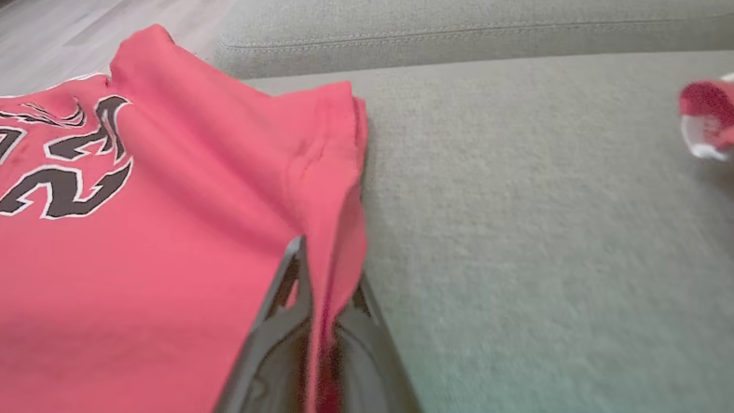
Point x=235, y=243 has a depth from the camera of 16 centimetres.
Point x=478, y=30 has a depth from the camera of 43 centimetres.
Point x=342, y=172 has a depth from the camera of 16 centimetres.
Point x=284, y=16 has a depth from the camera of 47 centimetres.
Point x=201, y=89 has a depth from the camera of 21 centimetres.
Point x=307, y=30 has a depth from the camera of 46 centimetres.
